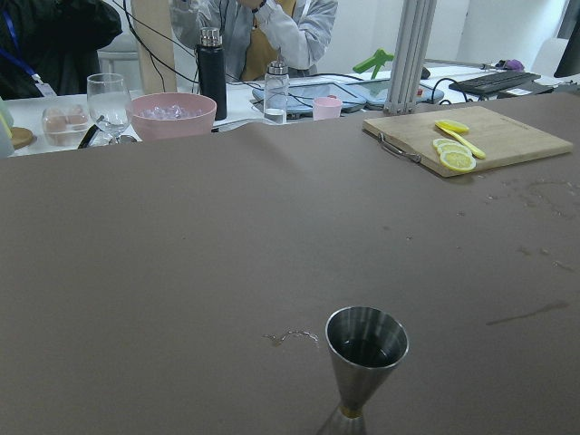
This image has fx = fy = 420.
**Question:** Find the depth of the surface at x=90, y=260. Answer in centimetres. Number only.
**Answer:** 46

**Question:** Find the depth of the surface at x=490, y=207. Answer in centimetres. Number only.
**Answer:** 61

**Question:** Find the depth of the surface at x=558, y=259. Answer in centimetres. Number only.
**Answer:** 51

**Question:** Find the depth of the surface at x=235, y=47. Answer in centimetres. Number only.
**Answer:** 168

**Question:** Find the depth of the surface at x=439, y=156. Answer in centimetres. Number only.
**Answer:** 71

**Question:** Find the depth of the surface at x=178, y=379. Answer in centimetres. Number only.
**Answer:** 34

